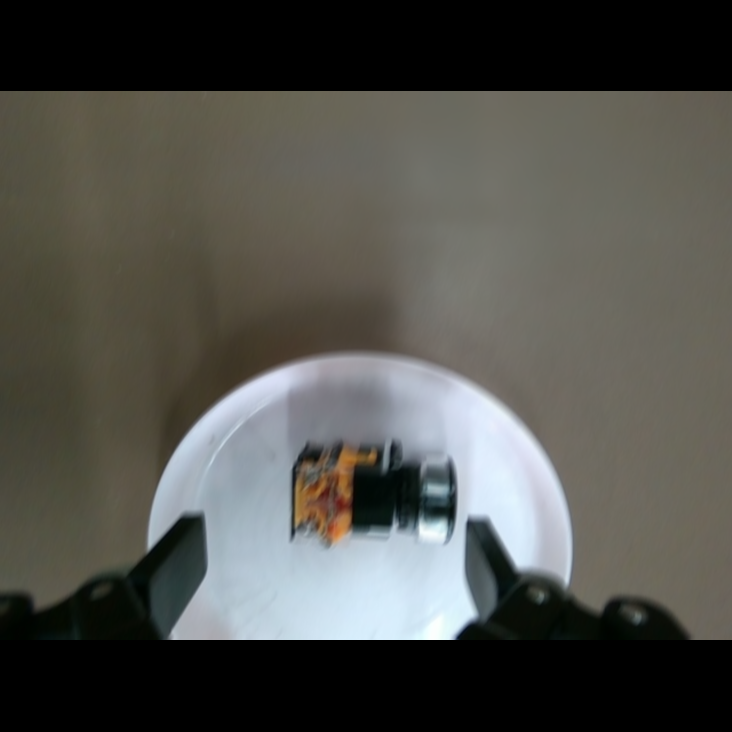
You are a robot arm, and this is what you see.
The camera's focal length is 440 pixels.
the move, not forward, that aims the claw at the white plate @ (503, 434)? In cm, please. right 6.8, up 2.8
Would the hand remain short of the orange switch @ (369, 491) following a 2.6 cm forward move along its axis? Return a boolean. False
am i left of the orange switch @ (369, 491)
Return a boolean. True
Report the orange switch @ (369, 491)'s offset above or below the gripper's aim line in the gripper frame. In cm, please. up 0.9
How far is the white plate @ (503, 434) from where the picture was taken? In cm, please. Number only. 18.8
